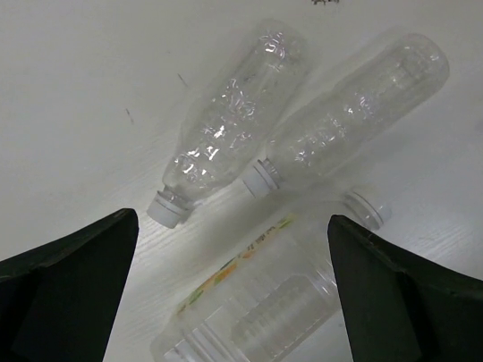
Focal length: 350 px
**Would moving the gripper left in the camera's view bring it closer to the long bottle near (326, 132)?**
No

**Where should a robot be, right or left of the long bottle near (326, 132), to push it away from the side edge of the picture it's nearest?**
Right

